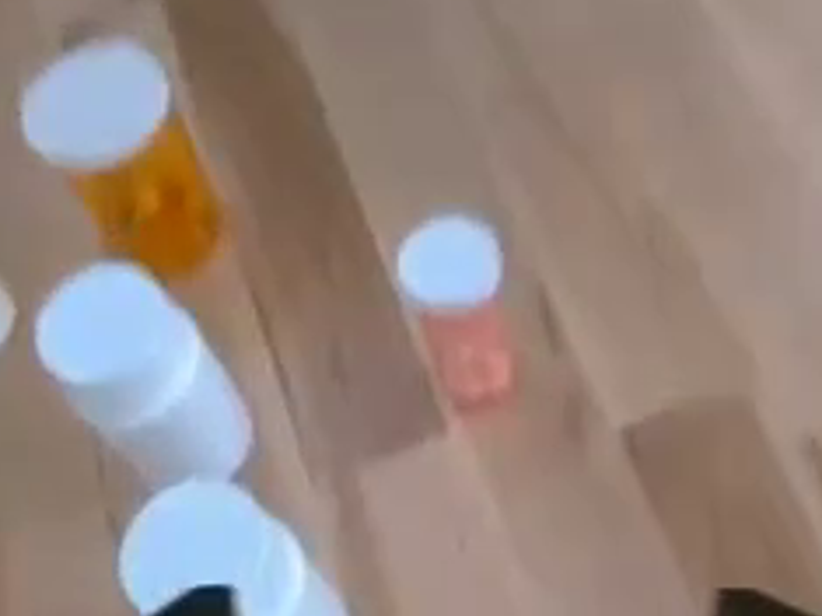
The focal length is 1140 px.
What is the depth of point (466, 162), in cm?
37.7
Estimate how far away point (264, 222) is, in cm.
38.3
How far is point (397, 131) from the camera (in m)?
0.389
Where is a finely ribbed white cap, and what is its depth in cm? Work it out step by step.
Position in the image: (96, 99)
Edge pixels: (45, 155), (149, 51)
Apparent span = √((149 - 45)² + (155 - 51)²) = 147 px
Physical span ≈ 4.5 cm
Depth = focal length × physical span / apparent span = 1140 × 4.5 / 147 = 34.9 cm
